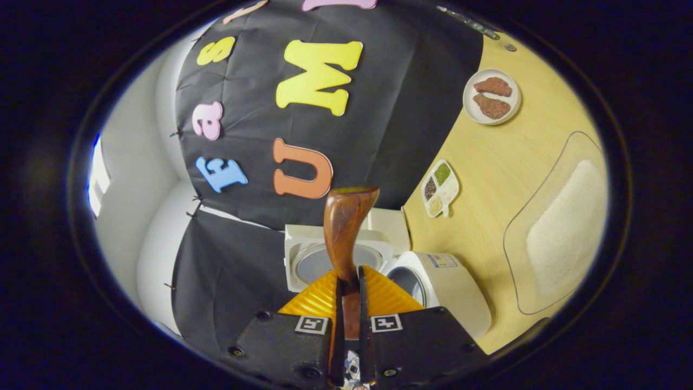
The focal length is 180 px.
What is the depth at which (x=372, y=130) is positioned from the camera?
58.5cm

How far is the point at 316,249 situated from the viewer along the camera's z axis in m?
0.252

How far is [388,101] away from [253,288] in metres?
1.128

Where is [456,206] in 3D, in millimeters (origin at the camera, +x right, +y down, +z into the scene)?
(302, 25, 416)

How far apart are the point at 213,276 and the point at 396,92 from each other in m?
1.312

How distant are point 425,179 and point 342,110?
0.410 metres

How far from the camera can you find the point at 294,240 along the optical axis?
0.755 ft

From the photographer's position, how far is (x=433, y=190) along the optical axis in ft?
1.735

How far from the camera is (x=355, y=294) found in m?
0.110

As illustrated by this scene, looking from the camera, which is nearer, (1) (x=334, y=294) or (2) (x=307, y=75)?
(1) (x=334, y=294)

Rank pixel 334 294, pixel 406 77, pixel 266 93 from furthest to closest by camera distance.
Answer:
pixel 266 93 > pixel 406 77 > pixel 334 294

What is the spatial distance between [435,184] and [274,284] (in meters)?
0.893

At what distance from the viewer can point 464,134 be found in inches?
15.71

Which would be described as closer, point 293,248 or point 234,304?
point 293,248

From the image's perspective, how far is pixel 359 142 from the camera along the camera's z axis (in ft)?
2.038

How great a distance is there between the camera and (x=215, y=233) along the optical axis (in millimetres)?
824

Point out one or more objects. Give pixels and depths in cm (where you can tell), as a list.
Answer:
- spoon [346, 227]: 9.9 cm
- cooker [449, 287]

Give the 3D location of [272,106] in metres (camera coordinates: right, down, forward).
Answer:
(-0.291, -0.402, 0.540)
